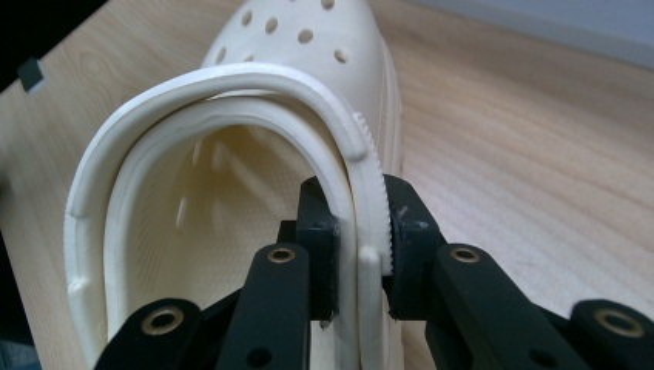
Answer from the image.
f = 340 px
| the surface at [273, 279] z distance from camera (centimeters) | 6 |
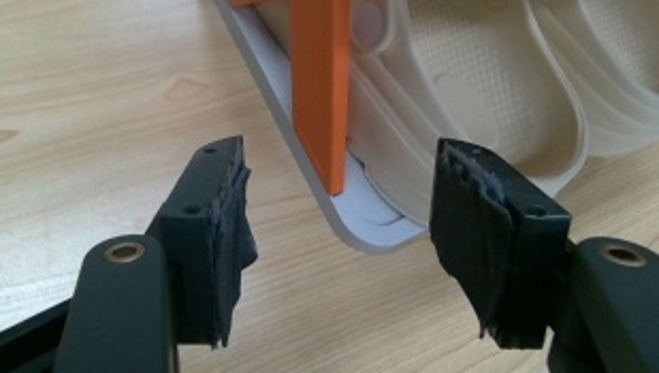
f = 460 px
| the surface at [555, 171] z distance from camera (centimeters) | 19 |
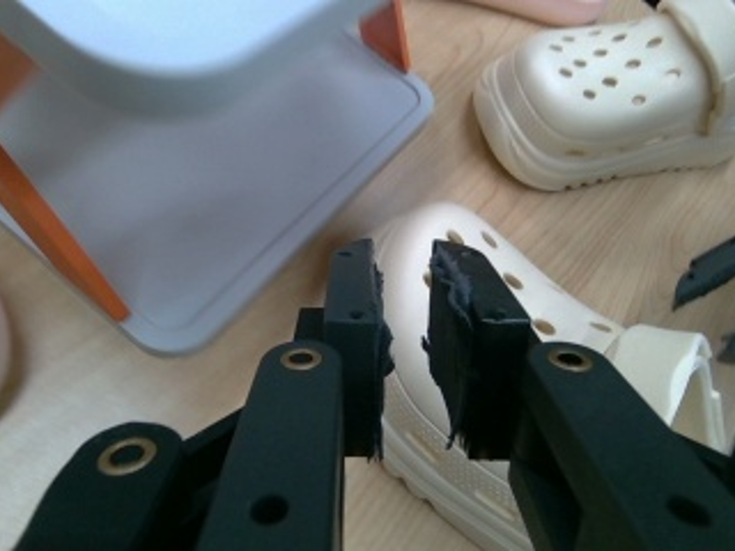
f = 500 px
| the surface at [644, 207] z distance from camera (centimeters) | 37 |
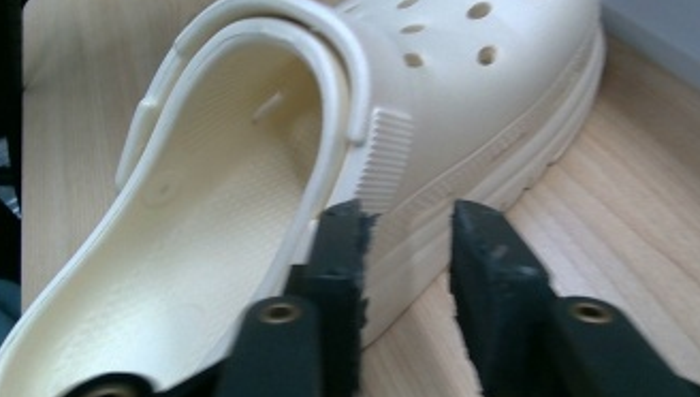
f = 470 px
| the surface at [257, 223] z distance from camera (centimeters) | 18 |
